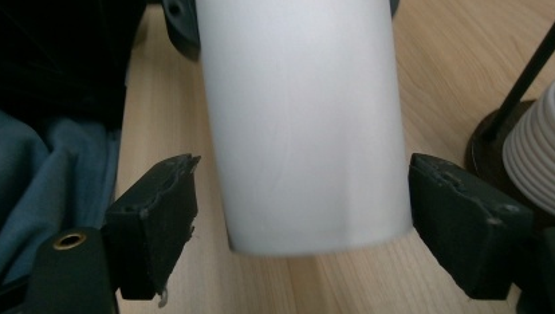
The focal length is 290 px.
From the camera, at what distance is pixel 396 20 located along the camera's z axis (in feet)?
0.938

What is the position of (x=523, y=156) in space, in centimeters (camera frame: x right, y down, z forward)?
(13.4, 0.0, 15.8)

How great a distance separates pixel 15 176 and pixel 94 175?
1.90 inches

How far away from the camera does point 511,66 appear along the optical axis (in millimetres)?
231

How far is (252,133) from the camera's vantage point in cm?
9.2

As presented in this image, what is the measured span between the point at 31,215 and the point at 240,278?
13.4 cm

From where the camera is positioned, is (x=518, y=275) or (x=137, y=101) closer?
(x=518, y=275)

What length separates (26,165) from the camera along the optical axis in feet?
0.687

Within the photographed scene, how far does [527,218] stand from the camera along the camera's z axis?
0.061 meters

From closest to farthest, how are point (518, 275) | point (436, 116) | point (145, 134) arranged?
point (518, 275) → point (436, 116) → point (145, 134)

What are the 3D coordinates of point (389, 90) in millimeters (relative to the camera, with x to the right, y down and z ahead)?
(37, -22, 96)

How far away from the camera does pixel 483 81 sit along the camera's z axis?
22.8cm

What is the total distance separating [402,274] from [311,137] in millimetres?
118

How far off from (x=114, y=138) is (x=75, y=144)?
0.053 m

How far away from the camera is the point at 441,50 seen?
0.254m

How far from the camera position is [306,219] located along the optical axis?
90 mm

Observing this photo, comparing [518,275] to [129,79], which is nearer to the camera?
[518,275]

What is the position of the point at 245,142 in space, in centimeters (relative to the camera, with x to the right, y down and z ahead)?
(-1.0, -0.4, 9.3)

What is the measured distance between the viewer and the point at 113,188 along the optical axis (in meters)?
0.230

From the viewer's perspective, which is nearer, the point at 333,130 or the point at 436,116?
the point at 333,130

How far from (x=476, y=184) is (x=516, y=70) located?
0.220 metres

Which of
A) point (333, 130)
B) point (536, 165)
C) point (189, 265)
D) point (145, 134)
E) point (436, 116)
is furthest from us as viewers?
point (145, 134)
